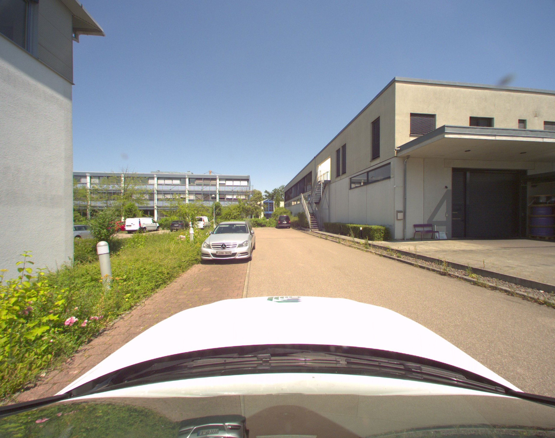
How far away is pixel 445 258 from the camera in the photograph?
6683 mm

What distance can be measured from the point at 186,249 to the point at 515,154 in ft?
56.7

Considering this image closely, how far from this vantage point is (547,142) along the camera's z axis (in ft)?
31.1

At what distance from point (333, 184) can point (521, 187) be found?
12889 mm

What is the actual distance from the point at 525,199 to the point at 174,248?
19.7 metres

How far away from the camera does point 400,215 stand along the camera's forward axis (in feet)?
38.3

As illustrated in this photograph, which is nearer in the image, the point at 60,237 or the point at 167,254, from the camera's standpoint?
the point at 167,254

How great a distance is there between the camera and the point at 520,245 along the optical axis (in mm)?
9434

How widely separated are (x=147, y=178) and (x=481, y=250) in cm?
4833

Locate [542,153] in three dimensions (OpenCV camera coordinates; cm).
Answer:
(1403, -342, 1114)

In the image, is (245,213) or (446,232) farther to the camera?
(245,213)

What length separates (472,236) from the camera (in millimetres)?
12823

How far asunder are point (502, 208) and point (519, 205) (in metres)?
0.78

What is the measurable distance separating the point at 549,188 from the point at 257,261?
18.9m

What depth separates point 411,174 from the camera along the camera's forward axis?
1189 cm

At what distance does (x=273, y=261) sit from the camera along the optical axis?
24.7ft

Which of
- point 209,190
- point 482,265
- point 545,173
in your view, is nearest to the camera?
point 482,265

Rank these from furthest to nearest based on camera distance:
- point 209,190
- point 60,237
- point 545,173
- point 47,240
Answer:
point 209,190, point 545,173, point 60,237, point 47,240

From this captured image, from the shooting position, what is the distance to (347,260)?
24.5 feet

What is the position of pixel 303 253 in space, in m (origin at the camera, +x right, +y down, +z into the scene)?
(0.98, 1.54, 9.14)

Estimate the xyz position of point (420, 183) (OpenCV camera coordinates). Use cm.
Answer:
(803, -194, 1200)

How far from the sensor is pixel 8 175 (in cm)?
554

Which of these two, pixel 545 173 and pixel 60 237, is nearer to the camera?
pixel 60 237
